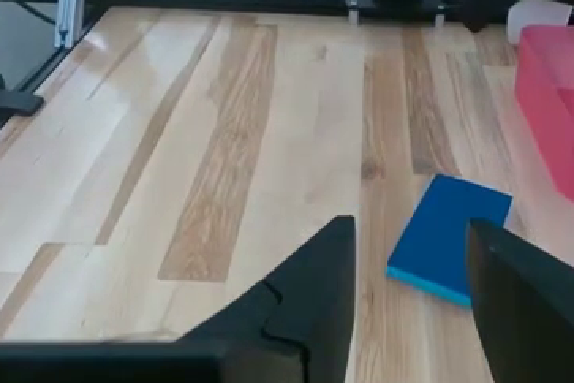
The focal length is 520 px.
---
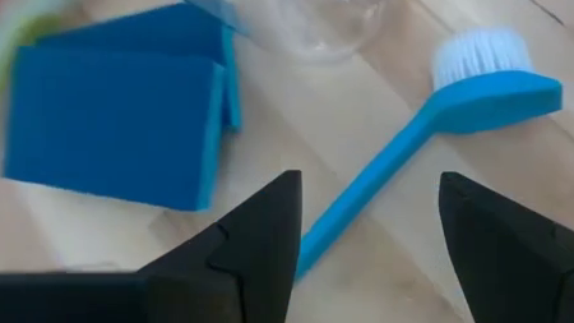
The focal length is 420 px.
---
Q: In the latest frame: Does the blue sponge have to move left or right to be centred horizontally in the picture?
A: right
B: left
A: A
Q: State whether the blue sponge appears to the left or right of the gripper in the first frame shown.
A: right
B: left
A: A
